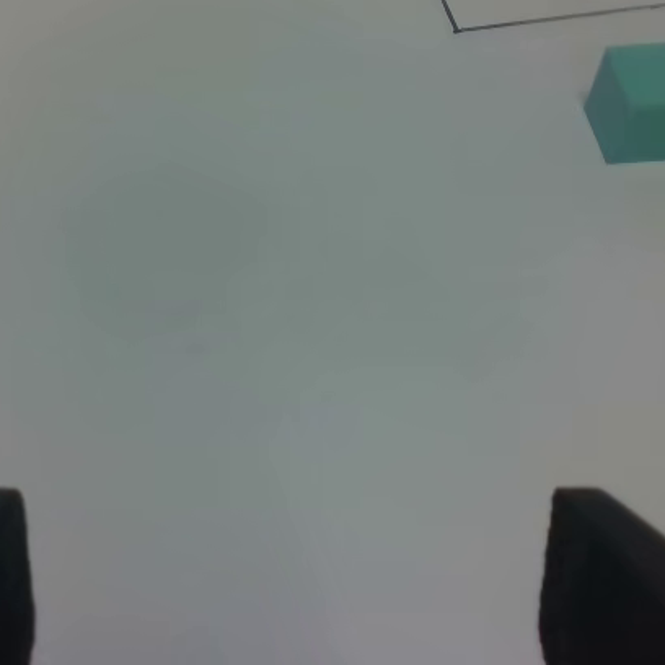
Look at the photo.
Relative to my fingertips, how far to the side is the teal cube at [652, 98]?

Right by 17.6 cm

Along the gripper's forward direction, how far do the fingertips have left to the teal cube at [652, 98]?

~35.3 cm

